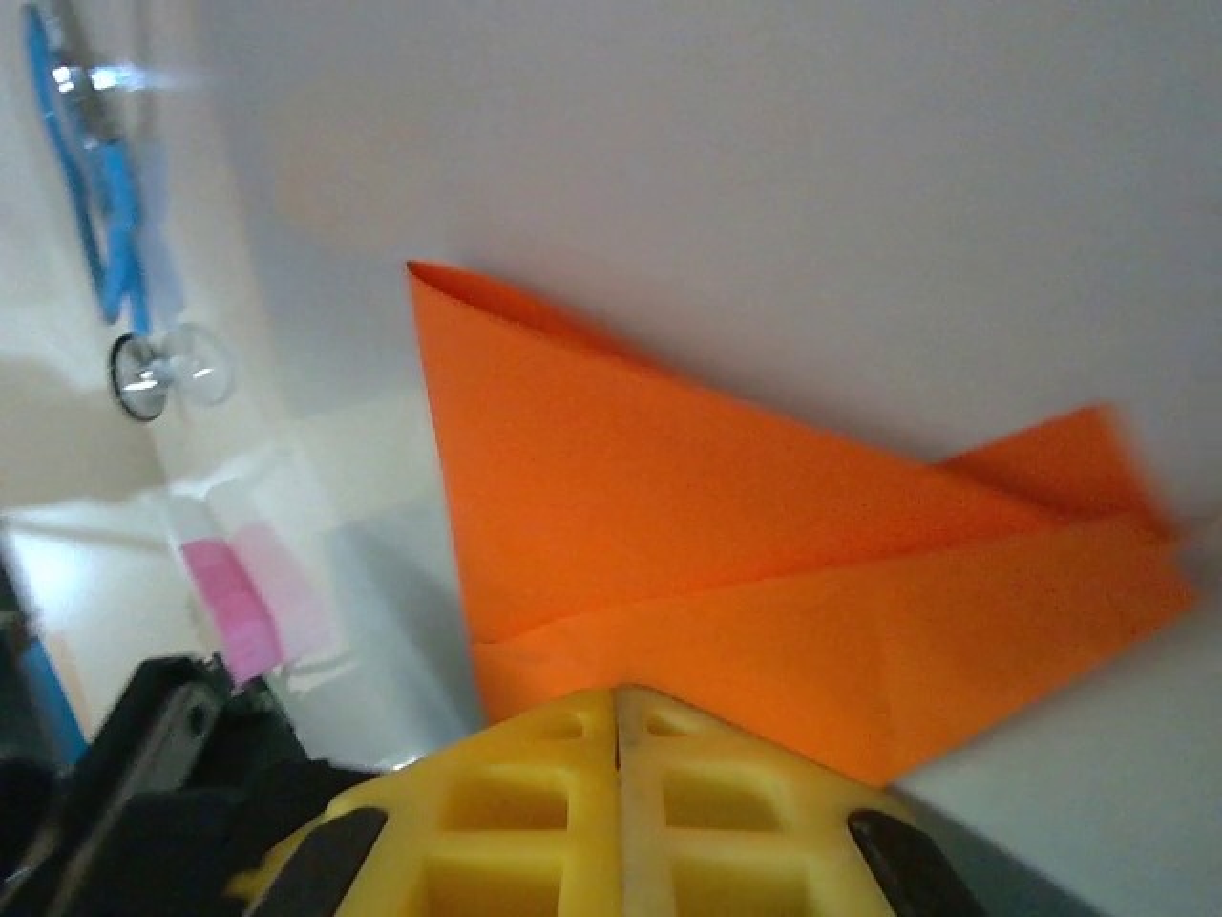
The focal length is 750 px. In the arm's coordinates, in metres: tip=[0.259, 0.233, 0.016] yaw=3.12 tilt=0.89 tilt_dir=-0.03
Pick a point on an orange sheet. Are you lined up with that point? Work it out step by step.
Orange sheet: at (863, 602)
Where the gripper would land if lowered vertically: (656, 703)
Error right in the picture ≈ 0.027 m
Error up in the picture ≈ 0.035 m
Picture right, in the arm's axes = (cos(yaw), sin(yaw)) = (cos(3.12), sin(3.12)) = (-1.000, 0.022)
Picture up, in the arm's axes = (-sin(yaw), cos(yaw)) = (-0.022, -1.000)
Move = error right · picture right + error up · picture up = 0.027 · (-1.000, 0.022) + 0.035 · (-0.022, -1.000) = (-0.028, -0.034) m
Goal = tip + move = (0.259, 0.233) + (-0.028, -0.034) = (0.231, 0.199) m
Distance to move = √((-0.028)² + (-0.034)²) = 0.044 m
Lined up (within 0.02 m)? 0.044 ≥ 0.02, so no
